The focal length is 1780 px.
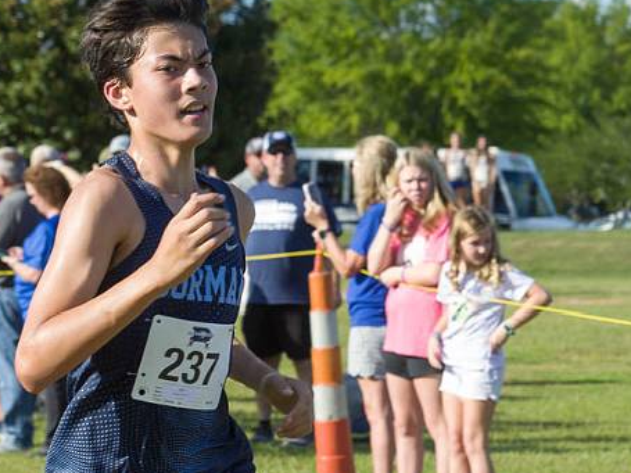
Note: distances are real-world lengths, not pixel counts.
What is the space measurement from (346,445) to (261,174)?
3.12 m

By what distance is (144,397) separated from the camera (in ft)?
13.1

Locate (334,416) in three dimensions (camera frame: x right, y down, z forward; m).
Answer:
(0.11, 1.01, 9.97)

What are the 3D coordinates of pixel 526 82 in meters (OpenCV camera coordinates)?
(7.59, -5.55, 65.25)

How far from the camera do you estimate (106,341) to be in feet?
12.4

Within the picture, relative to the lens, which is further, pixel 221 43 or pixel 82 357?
pixel 221 43

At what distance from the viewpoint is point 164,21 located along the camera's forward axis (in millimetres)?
4116

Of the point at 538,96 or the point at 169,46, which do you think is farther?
the point at 538,96

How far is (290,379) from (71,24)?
37.3 m

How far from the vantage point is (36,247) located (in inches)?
425

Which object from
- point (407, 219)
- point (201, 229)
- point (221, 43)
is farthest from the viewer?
point (221, 43)

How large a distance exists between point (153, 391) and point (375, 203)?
6.43 m

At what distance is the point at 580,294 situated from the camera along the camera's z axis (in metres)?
34.8

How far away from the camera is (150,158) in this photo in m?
4.12

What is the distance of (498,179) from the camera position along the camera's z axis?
54305mm

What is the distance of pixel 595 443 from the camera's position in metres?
13.1

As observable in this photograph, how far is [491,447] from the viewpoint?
12.9 m

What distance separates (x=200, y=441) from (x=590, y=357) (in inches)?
675

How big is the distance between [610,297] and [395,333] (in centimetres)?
2452

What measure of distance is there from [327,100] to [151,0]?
62497 mm

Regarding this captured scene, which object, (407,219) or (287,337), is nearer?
(407,219)

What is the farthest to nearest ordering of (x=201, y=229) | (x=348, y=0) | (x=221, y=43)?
(x=348, y=0), (x=221, y=43), (x=201, y=229)

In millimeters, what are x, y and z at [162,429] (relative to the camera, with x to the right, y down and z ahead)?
(-346, 437, 4006)
